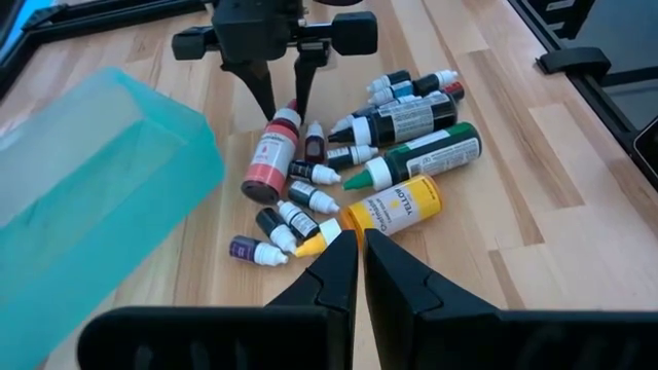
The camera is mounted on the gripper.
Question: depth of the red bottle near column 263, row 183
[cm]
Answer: Around 28.4 cm

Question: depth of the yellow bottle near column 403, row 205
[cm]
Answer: Around 25.2 cm

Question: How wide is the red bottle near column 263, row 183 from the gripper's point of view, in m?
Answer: Around 0.034 m

